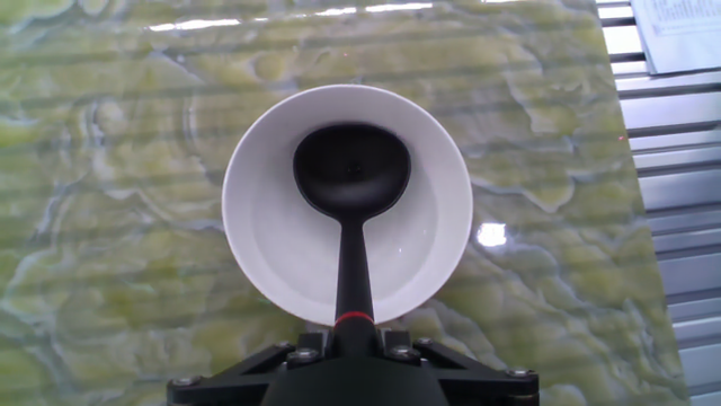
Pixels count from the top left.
Q1. For this image, determine the depth of the spoon @ (x=352, y=179).
A1. approx. 13.9in

Q2. distance from camera to the spot at (x=624, y=308)?
A2. approx. 18.0in

Q3. how far between the spot at (x=407, y=327) and the spoon @ (x=352, y=179)
A3. approx. 6.1in

Q4. Guess how far the spot at (x=481, y=328) is from the lens.
A4. approx. 17.4in

Q5. is the spot at (x=513, y=181) nearer to camera compared to the spot at (x=444, y=151)
Reply YES or NO.
A5. NO

